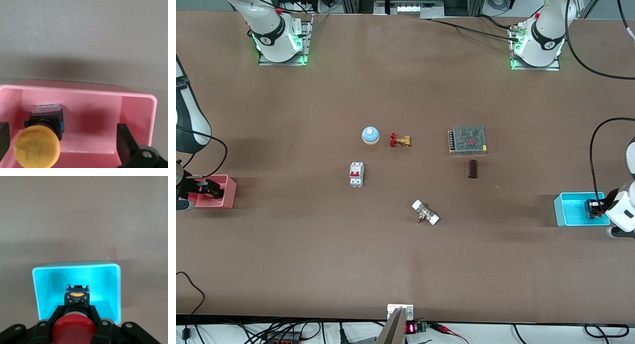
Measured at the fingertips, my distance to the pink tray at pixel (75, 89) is 4 cm.
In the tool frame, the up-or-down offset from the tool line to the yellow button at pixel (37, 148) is 1 cm down.
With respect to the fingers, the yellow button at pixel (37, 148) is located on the left.
